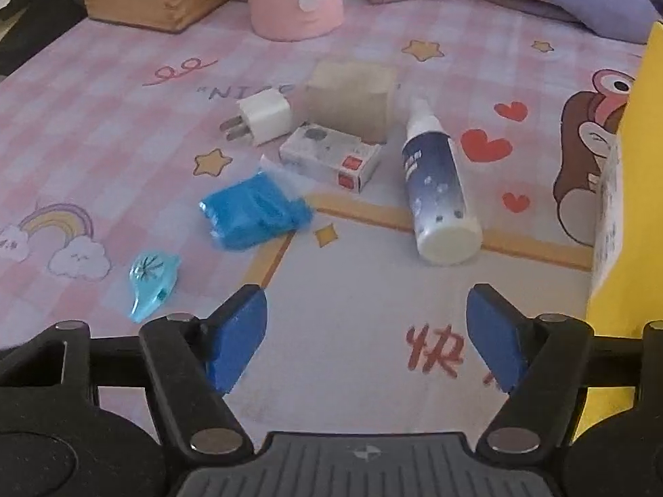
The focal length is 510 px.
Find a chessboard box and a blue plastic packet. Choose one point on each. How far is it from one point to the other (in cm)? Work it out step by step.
Chessboard box: at (164, 5), depth ≈ 43.7 cm
Blue plastic packet: at (246, 213), depth ≈ 26.8 cm
Offset across the image ≈ 22.2 cm
Depth offset = 43.7 − 26.8 = 16.9 cm
Total distance = √(offset across the image² + depth offset²) = √(22.2² + 16.9²) = 27.9 cm
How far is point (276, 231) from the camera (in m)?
0.274
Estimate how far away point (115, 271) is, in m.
0.260
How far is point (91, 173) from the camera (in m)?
0.318
